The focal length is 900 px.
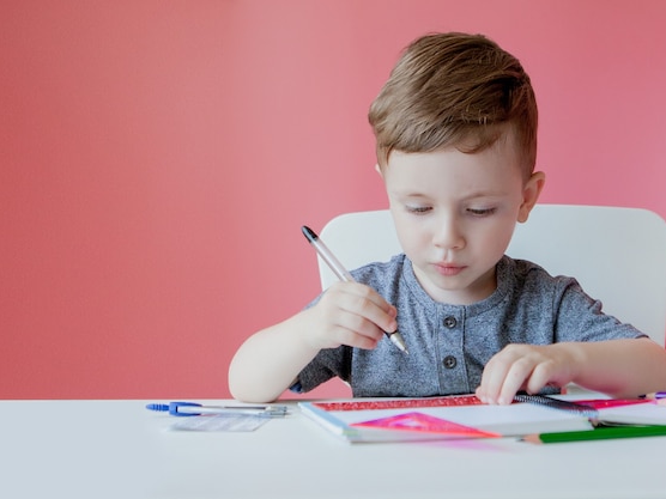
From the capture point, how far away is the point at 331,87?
1.91 meters

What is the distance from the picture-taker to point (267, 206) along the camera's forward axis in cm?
194

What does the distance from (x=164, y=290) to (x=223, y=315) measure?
0.14m

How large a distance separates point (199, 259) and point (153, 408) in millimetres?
1179

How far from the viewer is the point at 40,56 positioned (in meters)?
1.95

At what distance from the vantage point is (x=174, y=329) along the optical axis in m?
1.96

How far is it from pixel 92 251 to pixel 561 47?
42.6 inches

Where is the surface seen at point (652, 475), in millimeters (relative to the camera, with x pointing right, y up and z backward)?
(176, -125, -495)

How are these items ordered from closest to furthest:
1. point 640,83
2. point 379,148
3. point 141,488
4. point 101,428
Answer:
point 141,488, point 101,428, point 379,148, point 640,83

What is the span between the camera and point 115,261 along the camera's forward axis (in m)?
1.96

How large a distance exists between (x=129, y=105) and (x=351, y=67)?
0.49 meters

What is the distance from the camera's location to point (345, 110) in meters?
1.91

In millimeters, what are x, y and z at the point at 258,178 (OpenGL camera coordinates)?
(-162, 153, -1945)

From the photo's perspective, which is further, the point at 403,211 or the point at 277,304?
the point at 277,304

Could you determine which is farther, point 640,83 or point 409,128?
point 640,83

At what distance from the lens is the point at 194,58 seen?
6.42 ft

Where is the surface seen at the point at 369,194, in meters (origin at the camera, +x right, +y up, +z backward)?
(0.08, 0.12, -1.88)

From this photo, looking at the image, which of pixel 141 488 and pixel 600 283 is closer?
pixel 141 488

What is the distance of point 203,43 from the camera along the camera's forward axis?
196 centimetres

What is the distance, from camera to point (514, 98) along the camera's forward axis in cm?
108

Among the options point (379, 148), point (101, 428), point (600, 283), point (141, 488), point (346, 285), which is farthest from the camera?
point (600, 283)

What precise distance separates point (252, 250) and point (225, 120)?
11.5 inches

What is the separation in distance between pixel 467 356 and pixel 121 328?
1.05 metres
